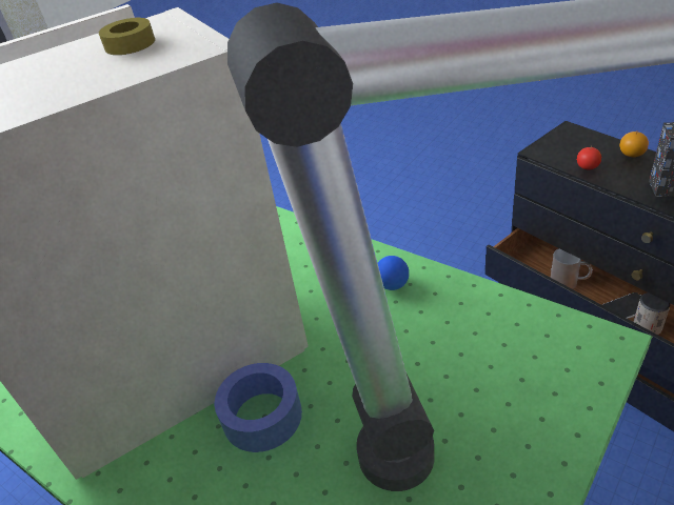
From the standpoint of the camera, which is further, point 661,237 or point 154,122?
point 661,237

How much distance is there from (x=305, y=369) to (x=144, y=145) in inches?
16.77

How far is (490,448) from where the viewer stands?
2.560 ft

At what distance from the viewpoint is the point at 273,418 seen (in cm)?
79.7

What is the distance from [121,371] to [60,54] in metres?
0.378

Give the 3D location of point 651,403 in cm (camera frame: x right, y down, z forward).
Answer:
(90.6, 43.5, 177.7)

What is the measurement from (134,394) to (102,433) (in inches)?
2.68

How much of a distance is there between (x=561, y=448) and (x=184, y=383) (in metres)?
0.495

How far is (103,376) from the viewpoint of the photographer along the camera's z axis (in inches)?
29.59

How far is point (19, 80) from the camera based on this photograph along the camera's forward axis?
2.089 ft

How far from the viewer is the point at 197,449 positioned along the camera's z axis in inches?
32.69

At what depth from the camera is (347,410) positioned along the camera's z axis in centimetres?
84.9

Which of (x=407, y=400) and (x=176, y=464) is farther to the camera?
(x=176, y=464)

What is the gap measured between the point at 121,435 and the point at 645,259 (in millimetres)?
1372

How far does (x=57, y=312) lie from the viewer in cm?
67.3

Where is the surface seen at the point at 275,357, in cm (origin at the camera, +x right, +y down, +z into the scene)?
(-9.1, 15.4, 90.9)

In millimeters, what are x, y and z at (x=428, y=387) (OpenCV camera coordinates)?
(127, 189, 861)

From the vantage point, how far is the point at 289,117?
41.2 centimetres

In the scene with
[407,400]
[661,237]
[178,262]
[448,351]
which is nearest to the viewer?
[407,400]

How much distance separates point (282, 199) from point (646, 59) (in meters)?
2.461

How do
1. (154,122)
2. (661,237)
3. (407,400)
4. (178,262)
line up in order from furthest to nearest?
(661,237)
(178,262)
(407,400)
(154,122)

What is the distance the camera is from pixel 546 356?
878mm

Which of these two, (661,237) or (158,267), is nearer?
(158,267)
